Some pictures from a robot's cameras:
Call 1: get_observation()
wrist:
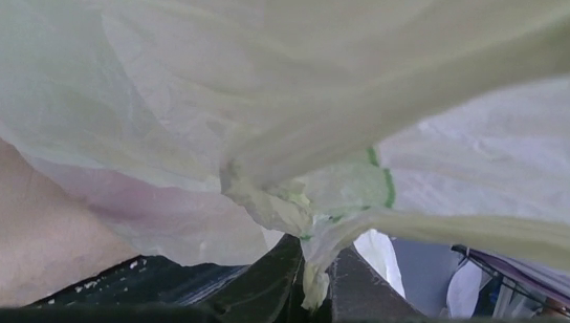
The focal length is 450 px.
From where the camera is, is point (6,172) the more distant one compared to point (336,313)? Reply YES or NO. YES
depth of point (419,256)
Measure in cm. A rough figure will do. 78
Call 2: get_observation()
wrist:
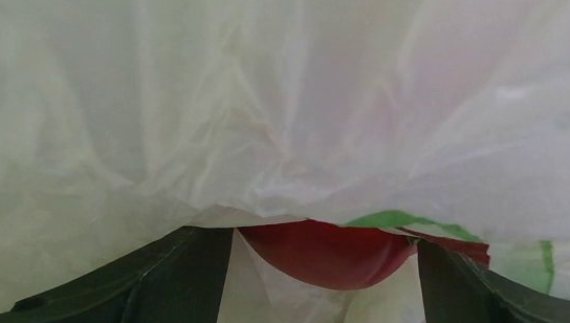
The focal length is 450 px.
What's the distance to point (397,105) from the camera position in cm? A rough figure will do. 14
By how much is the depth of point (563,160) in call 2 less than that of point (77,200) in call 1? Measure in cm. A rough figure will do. 18
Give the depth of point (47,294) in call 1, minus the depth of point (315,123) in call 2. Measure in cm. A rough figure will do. 20
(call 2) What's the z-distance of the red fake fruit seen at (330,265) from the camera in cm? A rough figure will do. 14
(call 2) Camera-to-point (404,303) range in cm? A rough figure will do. 16
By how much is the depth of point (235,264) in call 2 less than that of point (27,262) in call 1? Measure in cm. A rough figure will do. 17
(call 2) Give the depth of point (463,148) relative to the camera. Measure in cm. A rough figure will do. 15
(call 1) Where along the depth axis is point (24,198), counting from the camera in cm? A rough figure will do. 31
